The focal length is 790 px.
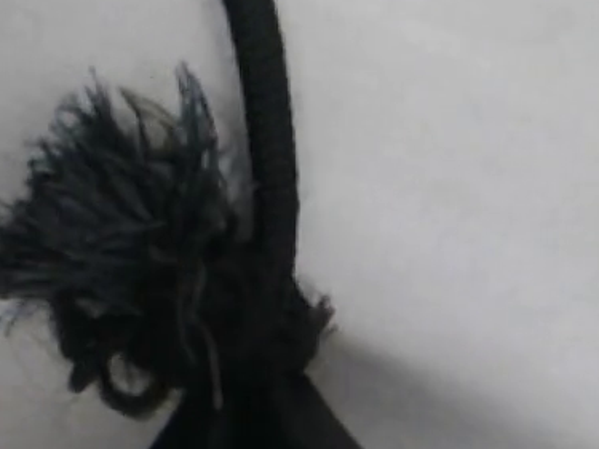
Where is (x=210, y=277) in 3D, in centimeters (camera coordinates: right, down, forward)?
(-1.3, 0.8, 11.5)

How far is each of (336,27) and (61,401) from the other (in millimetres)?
72

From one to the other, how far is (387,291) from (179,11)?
2.11 inches

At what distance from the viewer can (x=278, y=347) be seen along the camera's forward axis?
0.117 meters

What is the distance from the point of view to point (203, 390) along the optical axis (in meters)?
0.108

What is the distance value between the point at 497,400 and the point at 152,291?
59 millimetres

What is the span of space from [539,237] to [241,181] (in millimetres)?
48

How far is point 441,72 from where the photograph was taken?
12.3 cm

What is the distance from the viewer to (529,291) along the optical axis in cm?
12.9

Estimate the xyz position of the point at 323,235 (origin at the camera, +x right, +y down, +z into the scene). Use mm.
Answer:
(4, 2, 124)

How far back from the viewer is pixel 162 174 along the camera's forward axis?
11.5 centimetres

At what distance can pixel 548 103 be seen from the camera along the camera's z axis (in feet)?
0.414

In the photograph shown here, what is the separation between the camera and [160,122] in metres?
0.117

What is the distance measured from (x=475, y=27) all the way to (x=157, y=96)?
49 mm

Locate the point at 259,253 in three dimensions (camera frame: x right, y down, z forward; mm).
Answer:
(-6, 4, 117)

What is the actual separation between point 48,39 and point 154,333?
0.152 ft

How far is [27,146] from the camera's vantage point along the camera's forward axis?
4.59 inches

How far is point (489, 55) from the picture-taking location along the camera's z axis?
124 millimetres
